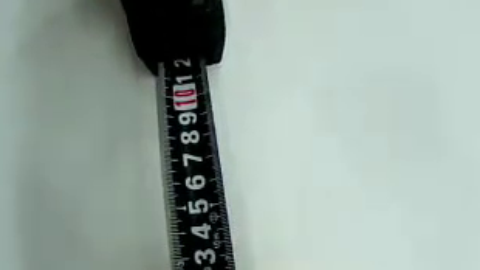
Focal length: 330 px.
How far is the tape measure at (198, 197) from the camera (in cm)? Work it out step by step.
Actual span: about 2.2 cm
Edges: (166, 202), (223, 194)
Span in the image = sqrt((223 - 166)^2 + (202 - 194)^2) = 58 px
Distance = focal length * actual span / span in the image = 330 * 2.2 / 58 = 12.5 cm
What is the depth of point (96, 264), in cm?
13.3
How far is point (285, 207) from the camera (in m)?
0.136
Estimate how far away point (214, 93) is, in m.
0.156
